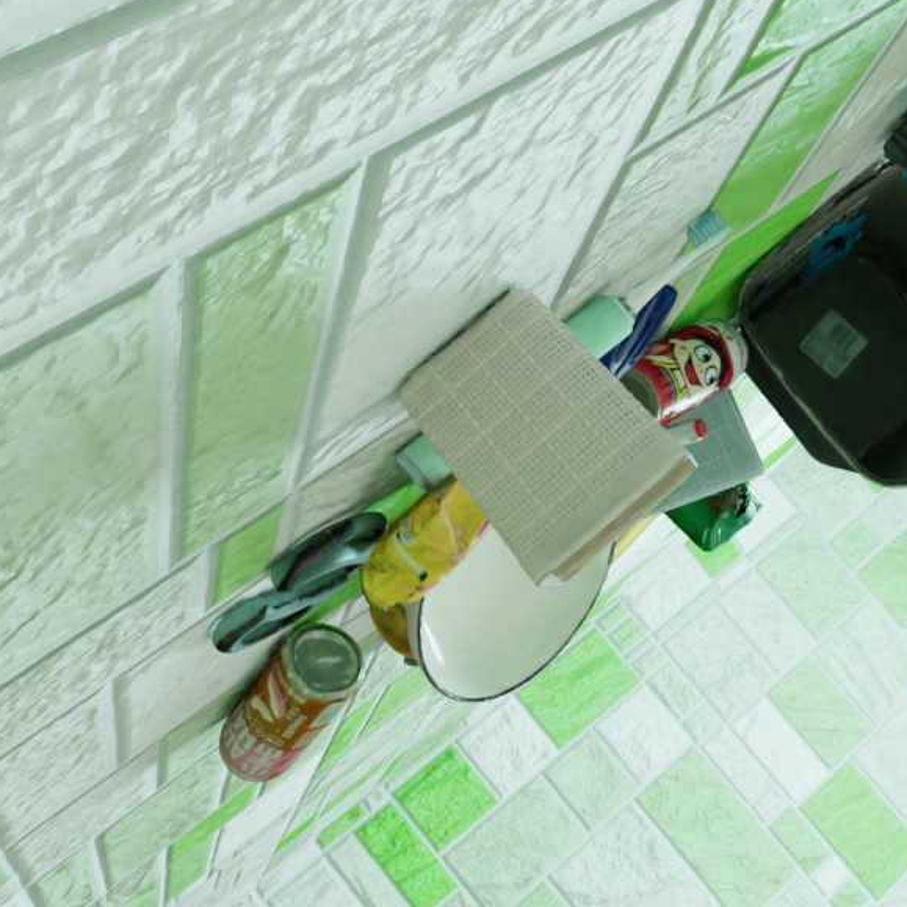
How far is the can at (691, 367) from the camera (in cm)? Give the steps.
Edge pixels: (634, 396), (739, 332)
Real span ≈ 8.5 cm
Span in the image = √((739 − 634)² + (396 − 332)²) = 123 px
Focal length ≈ 1440 px
Distance = focal length × real span ÷ span in the image = 1440 × 8.5 ÷ 123 = 99.5 cm
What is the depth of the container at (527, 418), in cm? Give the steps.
Edge pixels: (455, 335), (623, 532)
Real span ≈ 12.1 cm
Span in the image = √((623 − 455)² + (532 − 335)²) = 259 px
Distance = focal length × real span ÷ span in the image = 1440 × 12.1 ÷ 259 = 67.3 cm
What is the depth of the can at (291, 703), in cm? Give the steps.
Edge pixels: (345, 631), (236, 776)
Real span ≈ 12.3 cm
Span in the image = √((345 − 236)² + (776 − 631)²) = 181 px
Distance = focal length × real span ÷ span in the image = 1440 × 12.3 ÷ 181 = 97.9 cm
